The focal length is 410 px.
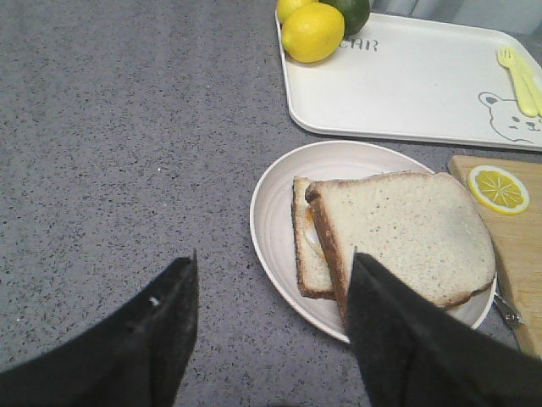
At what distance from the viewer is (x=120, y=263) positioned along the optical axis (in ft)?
0.992

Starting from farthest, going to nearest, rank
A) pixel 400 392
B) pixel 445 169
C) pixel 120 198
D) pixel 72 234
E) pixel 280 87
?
1. pixel 280 87
2. pixel 445 169
3. pixel 120 198
4. pixel 72 234
5. pixel 400 392

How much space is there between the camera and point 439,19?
693 mm

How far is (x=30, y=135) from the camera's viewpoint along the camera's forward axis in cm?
36.7

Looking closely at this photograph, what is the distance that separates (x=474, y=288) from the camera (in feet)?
1.015

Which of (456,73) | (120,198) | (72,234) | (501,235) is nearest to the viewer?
(72,234)

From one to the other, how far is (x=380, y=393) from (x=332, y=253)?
0.666 ft

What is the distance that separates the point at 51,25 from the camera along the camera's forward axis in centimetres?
47.9

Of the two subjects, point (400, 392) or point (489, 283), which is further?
point (489, 283)

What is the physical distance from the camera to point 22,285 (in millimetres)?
281

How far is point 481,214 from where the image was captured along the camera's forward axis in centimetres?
37.7

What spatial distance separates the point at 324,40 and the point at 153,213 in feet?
0.942

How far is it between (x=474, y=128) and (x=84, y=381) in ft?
1.670

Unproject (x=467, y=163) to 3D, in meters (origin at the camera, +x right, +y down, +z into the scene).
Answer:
(0.198, -0.022, 0.421)

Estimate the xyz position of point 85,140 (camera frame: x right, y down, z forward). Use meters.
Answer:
(-0.166, -0.040, 0.374)

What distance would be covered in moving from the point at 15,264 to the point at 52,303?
42 mm

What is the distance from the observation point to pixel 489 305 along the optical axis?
311 mm

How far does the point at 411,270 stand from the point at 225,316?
0.446ft

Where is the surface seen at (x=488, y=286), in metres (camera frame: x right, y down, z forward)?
(0.167, 0.078, 0.322)

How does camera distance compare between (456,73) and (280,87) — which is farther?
(456,73)

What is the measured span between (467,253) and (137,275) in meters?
0.248

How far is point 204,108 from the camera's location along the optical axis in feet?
1.410

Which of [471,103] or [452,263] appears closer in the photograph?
[452,263]
